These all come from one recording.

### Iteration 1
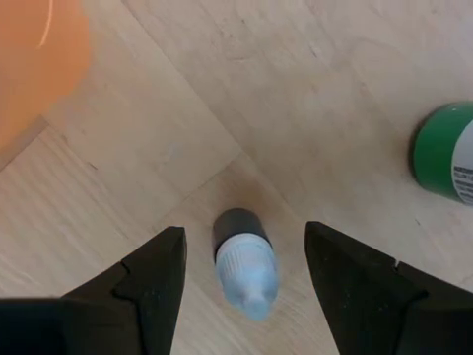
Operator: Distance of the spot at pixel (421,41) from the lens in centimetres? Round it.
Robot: 11 cm.
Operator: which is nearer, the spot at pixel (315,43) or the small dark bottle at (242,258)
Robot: The small dark bottle at (242,258).

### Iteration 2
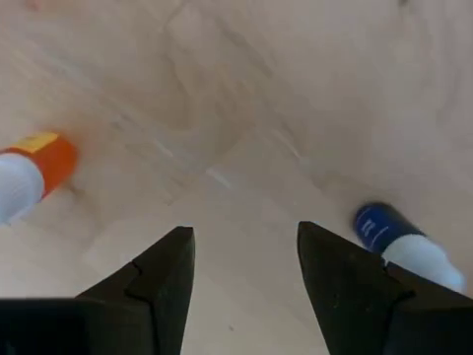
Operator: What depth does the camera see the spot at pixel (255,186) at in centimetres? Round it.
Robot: 12 cm.

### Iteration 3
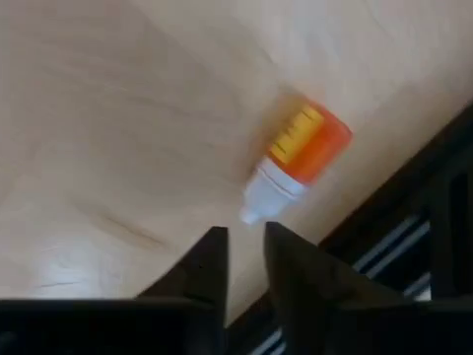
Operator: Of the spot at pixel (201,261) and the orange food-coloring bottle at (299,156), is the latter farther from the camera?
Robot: Yes.
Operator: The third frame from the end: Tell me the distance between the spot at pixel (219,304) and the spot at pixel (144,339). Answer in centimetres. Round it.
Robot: 6 cm.

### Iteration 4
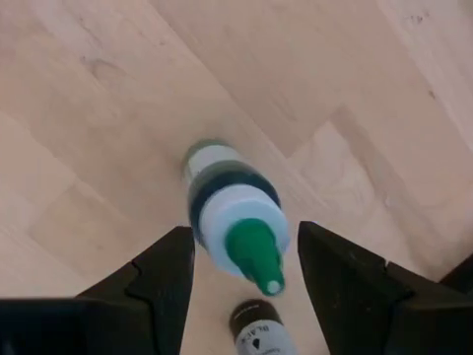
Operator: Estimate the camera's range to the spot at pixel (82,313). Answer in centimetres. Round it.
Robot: 3 cm.

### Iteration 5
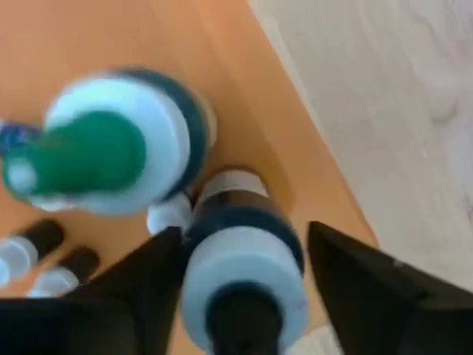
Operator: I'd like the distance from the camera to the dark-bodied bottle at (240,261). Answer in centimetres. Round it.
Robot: 7 cm.

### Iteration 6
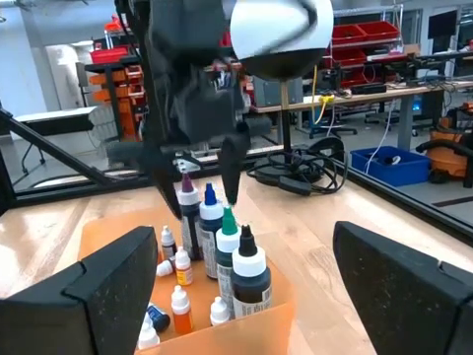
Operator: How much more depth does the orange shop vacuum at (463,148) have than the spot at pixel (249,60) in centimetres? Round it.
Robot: 182 cm.
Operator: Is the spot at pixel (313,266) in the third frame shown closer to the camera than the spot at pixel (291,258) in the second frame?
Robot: Yes.
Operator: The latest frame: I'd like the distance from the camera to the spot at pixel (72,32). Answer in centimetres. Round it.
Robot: 421 cm.
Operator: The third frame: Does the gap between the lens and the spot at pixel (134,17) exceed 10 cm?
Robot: No.
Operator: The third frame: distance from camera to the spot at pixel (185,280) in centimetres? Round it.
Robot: 6 cm.
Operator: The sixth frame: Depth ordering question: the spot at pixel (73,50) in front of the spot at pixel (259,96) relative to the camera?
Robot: No.
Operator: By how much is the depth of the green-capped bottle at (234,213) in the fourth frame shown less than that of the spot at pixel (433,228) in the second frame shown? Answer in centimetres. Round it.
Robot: 3 cm.
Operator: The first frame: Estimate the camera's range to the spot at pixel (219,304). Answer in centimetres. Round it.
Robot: 12 cm.
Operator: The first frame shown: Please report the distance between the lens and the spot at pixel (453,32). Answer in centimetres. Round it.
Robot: 11 cm.
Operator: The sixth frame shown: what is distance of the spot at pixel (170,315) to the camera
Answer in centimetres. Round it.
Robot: 33 cm.
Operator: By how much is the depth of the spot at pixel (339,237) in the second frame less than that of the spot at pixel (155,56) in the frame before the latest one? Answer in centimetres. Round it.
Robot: 6 cm.
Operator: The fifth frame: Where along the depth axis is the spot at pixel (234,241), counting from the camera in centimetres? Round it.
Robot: 7 cm.
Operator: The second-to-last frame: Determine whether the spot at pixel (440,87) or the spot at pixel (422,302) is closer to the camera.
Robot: The spot at pixel (422,302).
